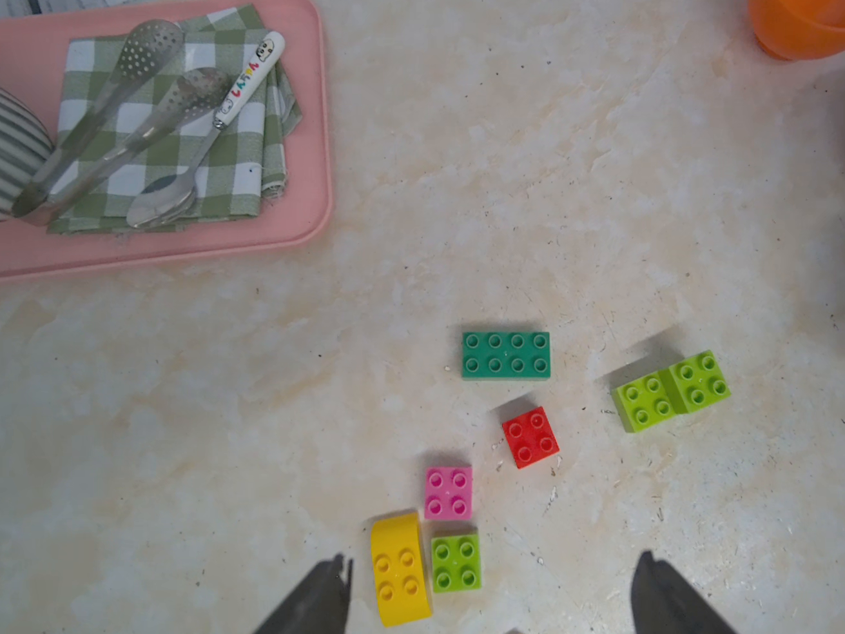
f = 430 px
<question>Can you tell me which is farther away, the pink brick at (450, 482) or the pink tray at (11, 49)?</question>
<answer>the pink tray</answer>
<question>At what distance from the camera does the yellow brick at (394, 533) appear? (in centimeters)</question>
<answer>28.5 cm</answer>
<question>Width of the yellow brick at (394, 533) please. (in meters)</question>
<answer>0.031 m</answer>
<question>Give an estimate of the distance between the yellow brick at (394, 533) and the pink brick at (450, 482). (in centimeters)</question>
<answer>4.8 cm</answer>
